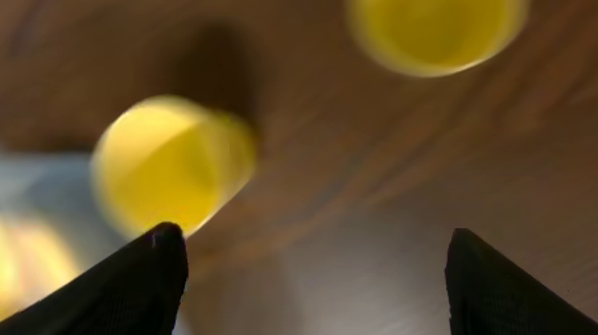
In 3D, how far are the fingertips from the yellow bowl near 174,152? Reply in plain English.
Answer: Around 20.8 centimetres, I'd say.
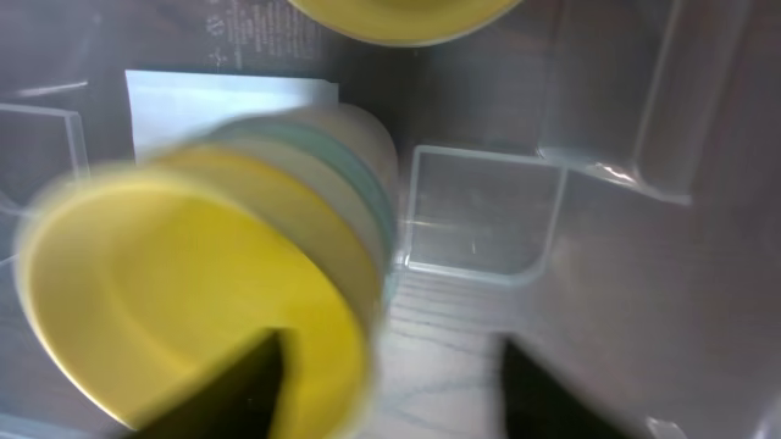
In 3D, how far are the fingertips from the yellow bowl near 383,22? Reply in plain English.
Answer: Around 11.8 centimetres, I'd say.
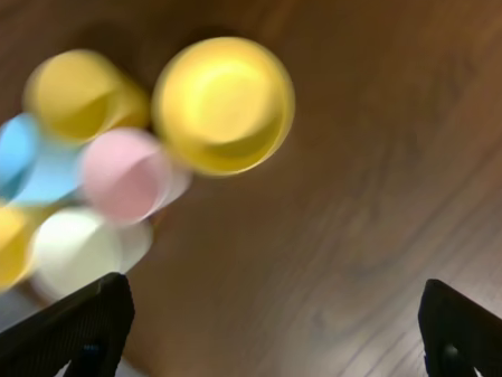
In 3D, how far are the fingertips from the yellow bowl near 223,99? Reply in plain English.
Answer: Around 29.1 centimetres, I'd say.
